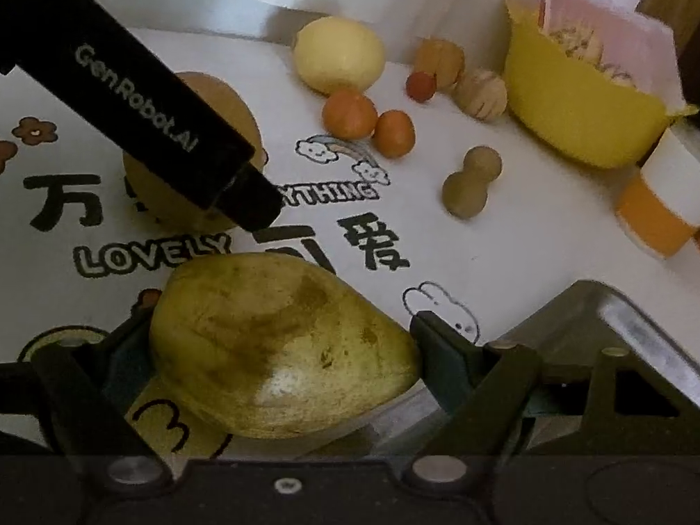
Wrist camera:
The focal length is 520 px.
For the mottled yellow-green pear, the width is 4.3 cm.
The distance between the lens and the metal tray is 25.5 cm.
